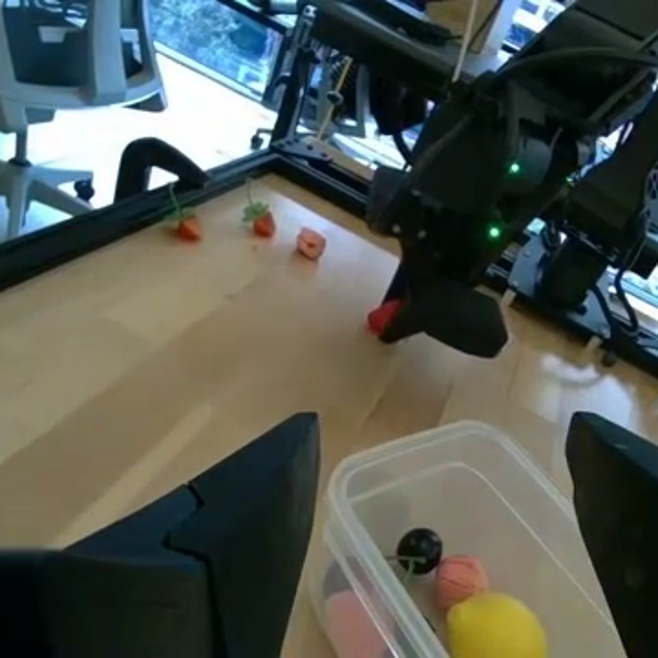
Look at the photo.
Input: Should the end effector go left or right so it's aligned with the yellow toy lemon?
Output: right
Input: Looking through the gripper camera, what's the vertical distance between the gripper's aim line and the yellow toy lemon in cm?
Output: down: 17.4
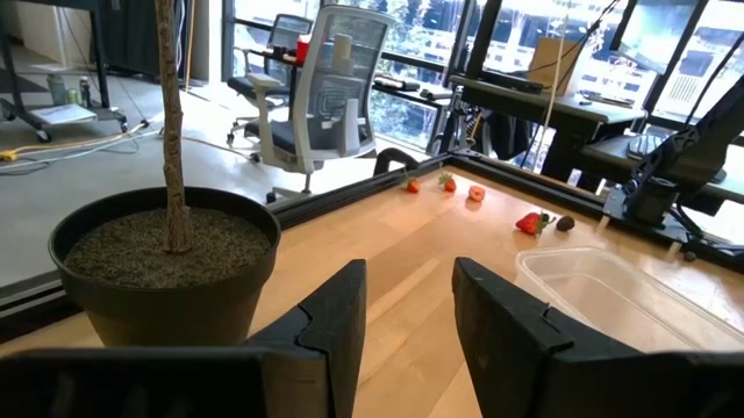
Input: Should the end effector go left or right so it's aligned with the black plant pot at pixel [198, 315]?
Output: left
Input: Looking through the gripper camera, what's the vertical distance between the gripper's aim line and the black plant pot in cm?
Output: down: 6.8
